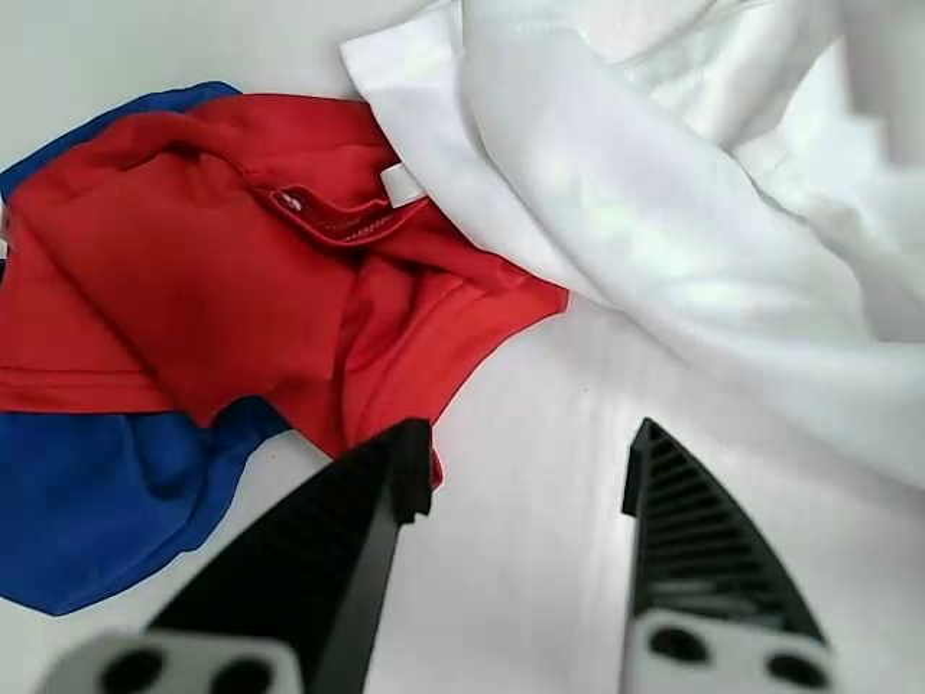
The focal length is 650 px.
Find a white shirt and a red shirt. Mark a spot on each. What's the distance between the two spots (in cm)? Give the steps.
White shirt: pixel (680, 204), depth ≈ 24.2 cm
Red shirt: pixel (233, 245), depth ≈ 24.4 cm
Offset in the image plane ≈ 16.7 cm
Depth offset = 24.4 - 24.2 = 0.2 cm
Total distance = √(offset in the image plane² + depth offset²) = √(16.7² + 0.2²) = 16.7 cm
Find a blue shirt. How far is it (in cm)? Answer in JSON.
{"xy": [100, 537], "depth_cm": 24.5}
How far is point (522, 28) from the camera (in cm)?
25.4
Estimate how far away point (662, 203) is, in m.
0.243
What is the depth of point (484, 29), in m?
0.258
